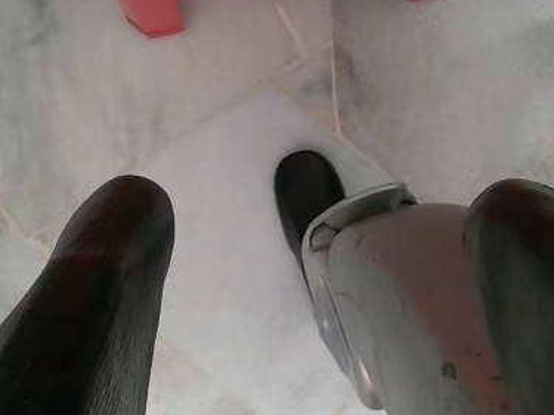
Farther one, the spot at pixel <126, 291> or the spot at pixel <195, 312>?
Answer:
the spot at pixel <195, 312>
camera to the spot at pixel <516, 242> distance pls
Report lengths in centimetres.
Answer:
8.6cm
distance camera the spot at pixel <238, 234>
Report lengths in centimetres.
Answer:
63.4cm
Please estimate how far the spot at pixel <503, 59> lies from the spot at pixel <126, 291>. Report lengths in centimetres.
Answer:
61.4cm
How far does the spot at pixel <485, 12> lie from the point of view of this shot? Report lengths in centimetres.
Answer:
60.6cm
